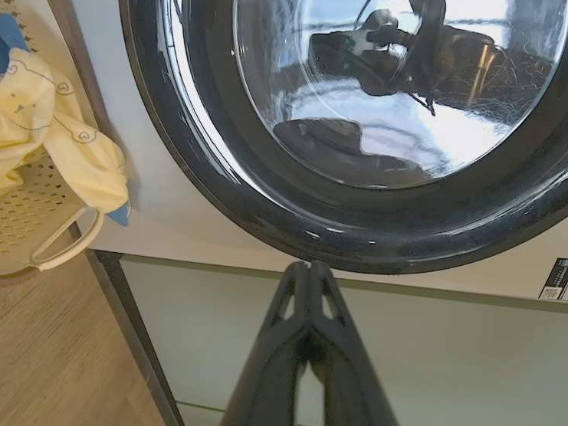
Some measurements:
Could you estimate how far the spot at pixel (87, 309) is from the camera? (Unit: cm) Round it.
67cm.
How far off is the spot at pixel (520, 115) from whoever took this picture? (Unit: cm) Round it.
35cm.
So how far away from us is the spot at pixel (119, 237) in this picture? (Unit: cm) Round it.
58cm.
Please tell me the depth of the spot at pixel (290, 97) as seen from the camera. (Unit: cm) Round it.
40cm.
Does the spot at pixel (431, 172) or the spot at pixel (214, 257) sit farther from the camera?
The spot at pixel (214, 257).
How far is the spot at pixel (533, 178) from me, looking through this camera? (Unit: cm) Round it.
35cm.
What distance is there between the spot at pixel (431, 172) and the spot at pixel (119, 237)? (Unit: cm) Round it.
46cm.
